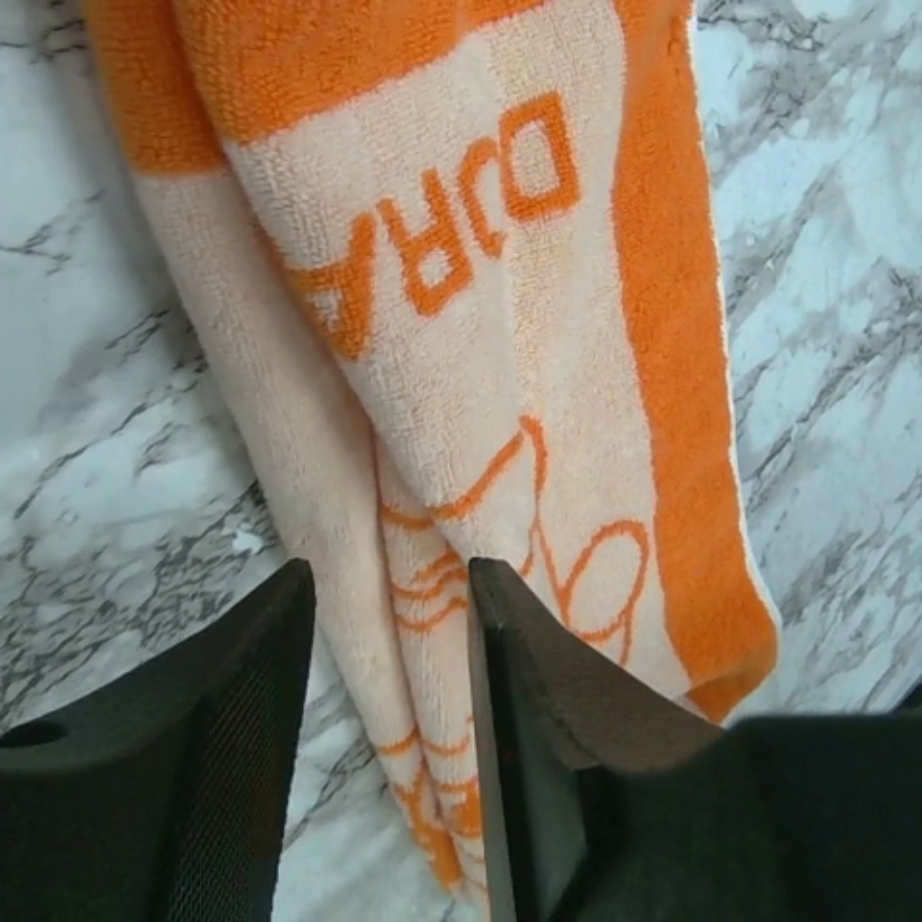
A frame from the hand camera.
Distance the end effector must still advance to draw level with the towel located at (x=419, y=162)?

7.9 cm

